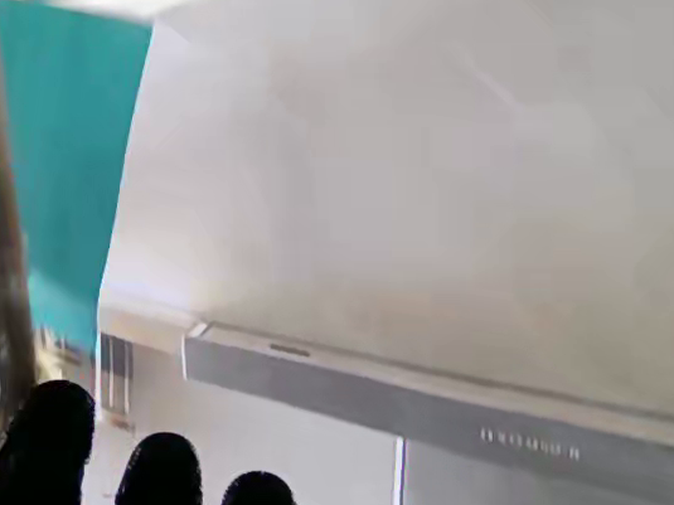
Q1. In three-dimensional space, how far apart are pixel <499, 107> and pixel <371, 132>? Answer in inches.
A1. 3.0 inches.

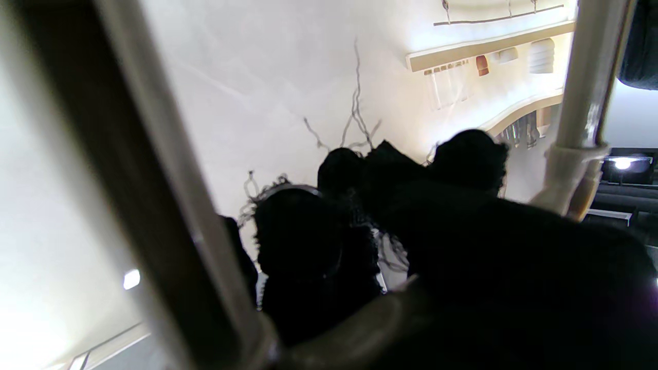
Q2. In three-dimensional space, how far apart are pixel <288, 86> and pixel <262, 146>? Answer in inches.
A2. 3.1 inches.

